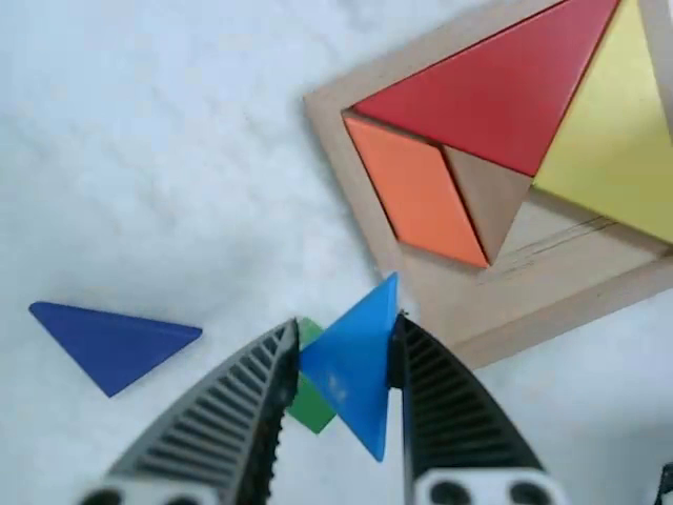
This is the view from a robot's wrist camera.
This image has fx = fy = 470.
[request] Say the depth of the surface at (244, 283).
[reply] 187 millimeters
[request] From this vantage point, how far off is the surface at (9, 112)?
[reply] 169 millimeters
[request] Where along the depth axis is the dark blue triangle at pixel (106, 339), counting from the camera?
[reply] 185 millimeters
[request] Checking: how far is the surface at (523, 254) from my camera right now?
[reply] 183 millimeters
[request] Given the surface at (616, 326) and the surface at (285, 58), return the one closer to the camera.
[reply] The surface at (285, 58)
